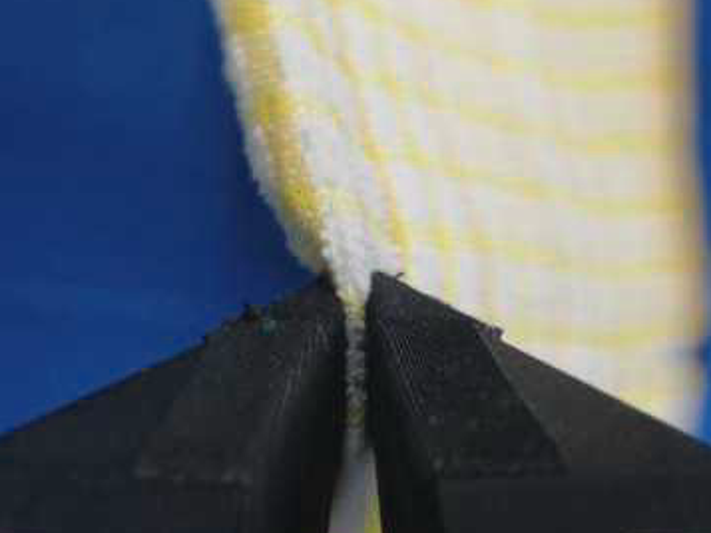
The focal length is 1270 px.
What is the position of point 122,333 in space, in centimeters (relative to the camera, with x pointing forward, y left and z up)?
(26.7, 4.9, -1.4)

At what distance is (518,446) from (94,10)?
203mm

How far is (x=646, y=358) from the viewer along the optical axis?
266 mm

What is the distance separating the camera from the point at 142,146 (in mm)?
267

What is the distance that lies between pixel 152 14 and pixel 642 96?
10.5 cm

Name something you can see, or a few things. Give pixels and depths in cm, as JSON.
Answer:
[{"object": "cloth", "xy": [484, 54], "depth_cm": 25.9}]

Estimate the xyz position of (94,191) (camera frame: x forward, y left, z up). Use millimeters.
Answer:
(266, 55, 16)

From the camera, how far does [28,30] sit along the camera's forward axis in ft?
0.873

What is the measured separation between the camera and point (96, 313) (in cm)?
26.7

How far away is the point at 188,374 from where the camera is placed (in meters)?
0.104

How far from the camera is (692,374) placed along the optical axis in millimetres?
270

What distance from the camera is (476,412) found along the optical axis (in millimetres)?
95

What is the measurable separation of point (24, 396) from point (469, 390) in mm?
183

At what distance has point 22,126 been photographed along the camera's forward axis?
0.266 m

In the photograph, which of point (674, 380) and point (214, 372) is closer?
point (214, 372)

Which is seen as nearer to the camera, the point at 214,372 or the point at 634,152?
the point at 214,372
